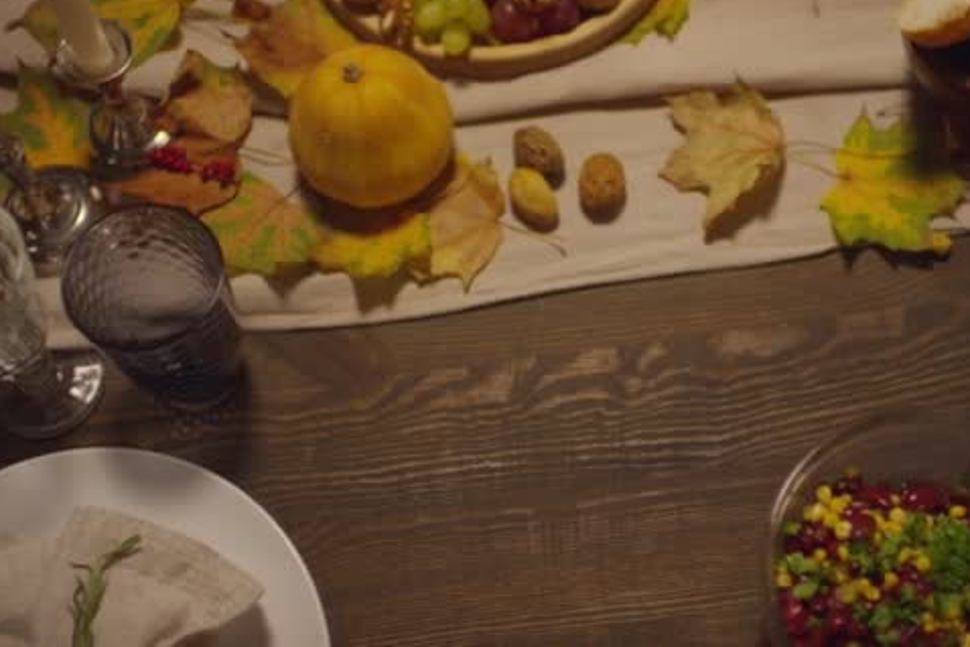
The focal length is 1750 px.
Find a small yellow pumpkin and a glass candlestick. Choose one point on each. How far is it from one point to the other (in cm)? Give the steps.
Small yellow pumpkin: at (370, 126), depth ≈ 98.6 cm
Glass candlestick: at (114, 108), depth ≈ 105.1 cm
Difference in the image plane ≈ 16.3 cm
Depth difference = 105.1 − 98.6 = 6.5 cm
Distance = √(difference in the image plane² + depth difference²) = √(16.3² + 6.5²) = 17.5 cm
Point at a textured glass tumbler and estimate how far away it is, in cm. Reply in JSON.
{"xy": [157, 305], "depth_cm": 97.9}
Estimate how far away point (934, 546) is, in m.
0.90
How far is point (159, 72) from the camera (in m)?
1.08
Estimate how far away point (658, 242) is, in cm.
103.8
